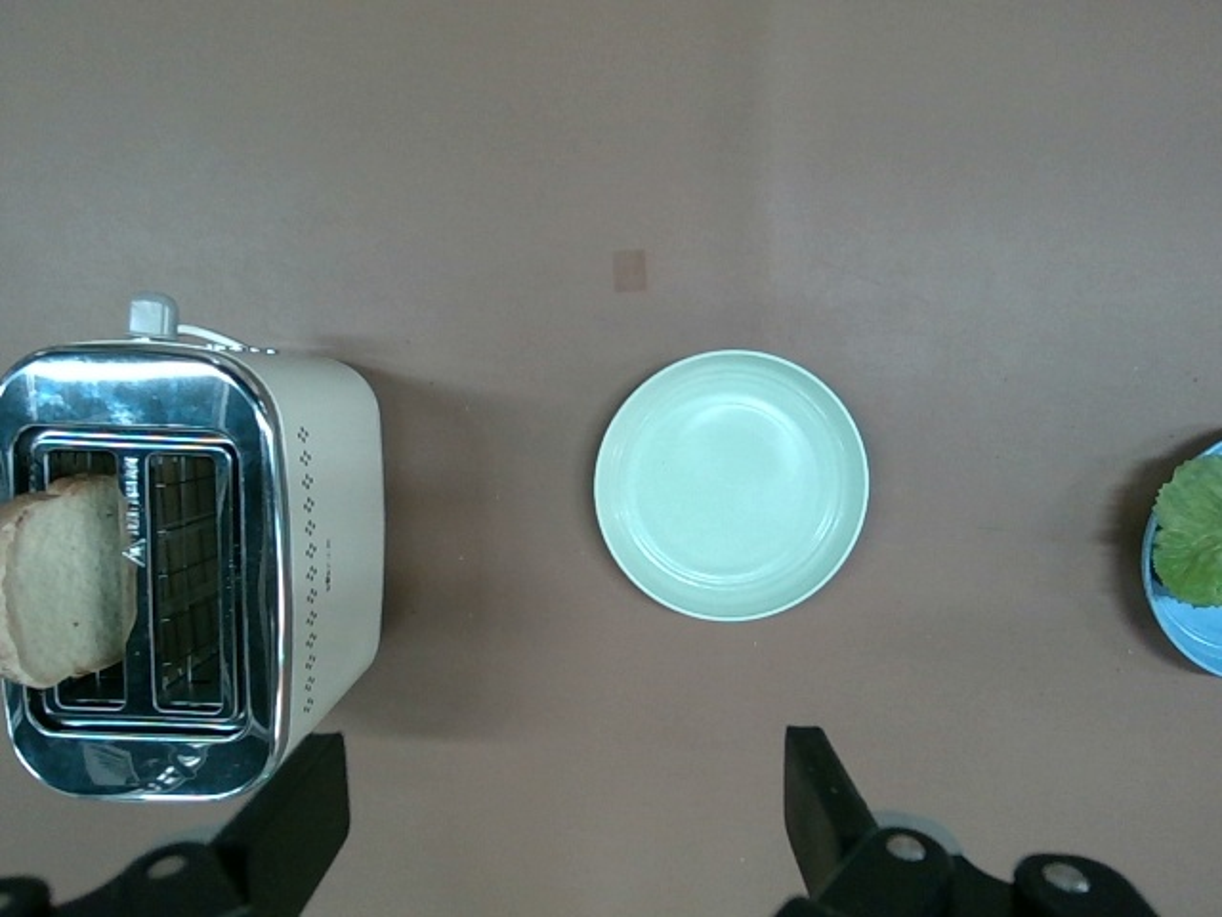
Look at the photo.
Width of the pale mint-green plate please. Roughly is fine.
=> About 199 mm
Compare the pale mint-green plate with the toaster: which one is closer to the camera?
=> The toaster
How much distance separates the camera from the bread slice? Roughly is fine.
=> About 371 mm
